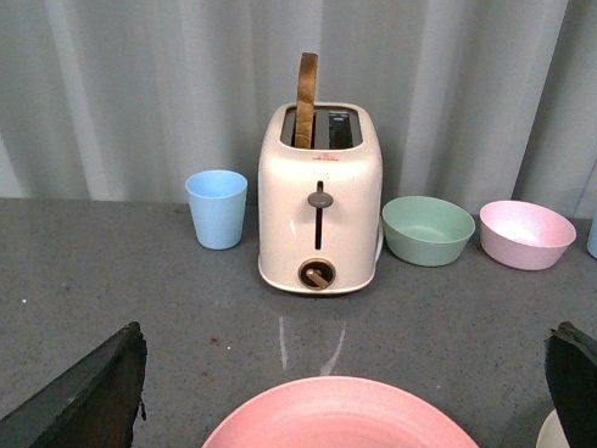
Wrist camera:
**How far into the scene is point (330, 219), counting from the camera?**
489 millimeters

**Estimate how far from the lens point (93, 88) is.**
652 millimeters

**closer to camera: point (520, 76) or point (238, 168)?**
point (520, 76)

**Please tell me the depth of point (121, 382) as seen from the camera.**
85 millimeters

